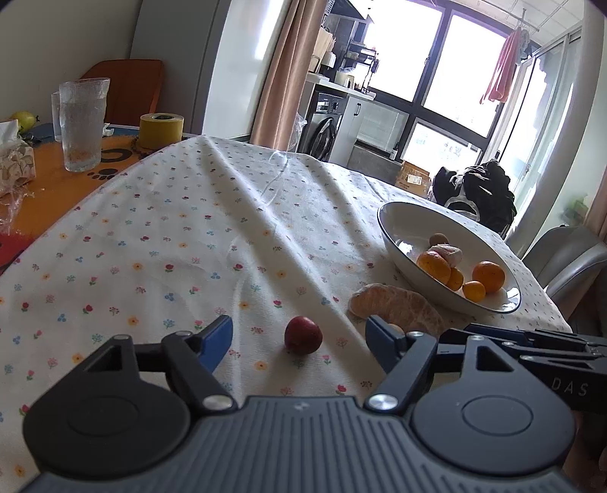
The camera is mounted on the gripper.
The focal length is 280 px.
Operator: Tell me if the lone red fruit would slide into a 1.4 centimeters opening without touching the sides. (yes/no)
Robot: No.
